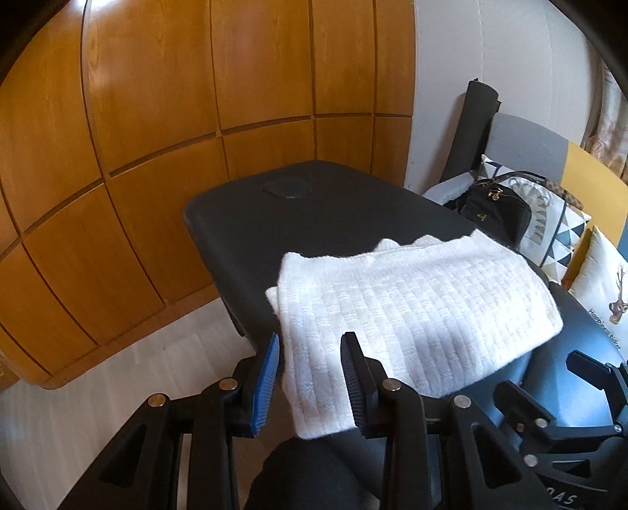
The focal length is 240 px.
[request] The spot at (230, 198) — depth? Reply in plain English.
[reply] 62.4 centimetres from the camera.
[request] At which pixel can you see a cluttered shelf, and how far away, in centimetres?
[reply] I can't find the cluttered shelf in this picture.
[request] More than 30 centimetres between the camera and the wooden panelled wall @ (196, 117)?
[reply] yes
